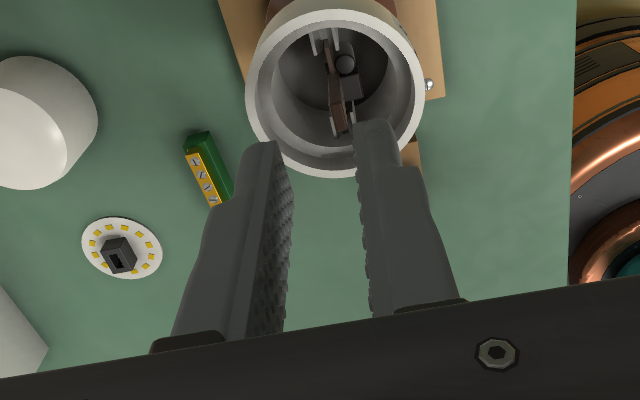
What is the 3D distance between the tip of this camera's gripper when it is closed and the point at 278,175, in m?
0.017

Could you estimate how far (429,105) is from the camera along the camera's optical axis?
288 mm

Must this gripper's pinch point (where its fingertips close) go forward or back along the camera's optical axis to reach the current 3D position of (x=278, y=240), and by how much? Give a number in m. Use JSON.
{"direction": "back", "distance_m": 0.029}

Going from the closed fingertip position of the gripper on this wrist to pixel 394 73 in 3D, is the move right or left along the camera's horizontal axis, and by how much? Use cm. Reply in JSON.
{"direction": "right", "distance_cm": 2.6}

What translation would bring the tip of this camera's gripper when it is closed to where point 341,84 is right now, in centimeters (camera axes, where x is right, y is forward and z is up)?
(0.7, 3.9, 3.1)

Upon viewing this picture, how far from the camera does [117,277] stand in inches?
14.09

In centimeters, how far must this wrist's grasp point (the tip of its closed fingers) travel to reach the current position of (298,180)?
16.4

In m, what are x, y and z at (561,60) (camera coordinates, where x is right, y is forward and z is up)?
(0.126, 0.274, 0.073)

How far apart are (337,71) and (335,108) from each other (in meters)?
0.030

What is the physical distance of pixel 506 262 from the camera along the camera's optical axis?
351 mm

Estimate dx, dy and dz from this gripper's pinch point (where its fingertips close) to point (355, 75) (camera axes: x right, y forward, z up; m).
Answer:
(0.012, 0.038, 0.034)

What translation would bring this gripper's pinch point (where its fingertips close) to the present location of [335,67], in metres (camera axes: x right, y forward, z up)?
(0.005, 0.033, 0.035)

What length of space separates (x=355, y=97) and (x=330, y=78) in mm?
18

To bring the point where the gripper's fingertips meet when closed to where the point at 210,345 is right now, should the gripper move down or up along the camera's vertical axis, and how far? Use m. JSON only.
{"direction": "down", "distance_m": 0.031}

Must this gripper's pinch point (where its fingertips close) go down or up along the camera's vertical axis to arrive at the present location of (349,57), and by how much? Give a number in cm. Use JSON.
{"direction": "up", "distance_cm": 3.8}

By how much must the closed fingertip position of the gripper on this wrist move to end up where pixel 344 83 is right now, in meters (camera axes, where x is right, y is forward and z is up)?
(0.008, 0.039, 0.031)

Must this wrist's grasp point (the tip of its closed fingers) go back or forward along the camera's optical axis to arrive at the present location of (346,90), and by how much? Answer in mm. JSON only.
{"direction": "forward", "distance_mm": 41}

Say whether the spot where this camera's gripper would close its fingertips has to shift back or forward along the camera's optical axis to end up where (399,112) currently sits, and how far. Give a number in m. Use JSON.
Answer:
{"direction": "forward", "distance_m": 0.035}

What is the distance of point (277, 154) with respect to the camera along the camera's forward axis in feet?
0.474
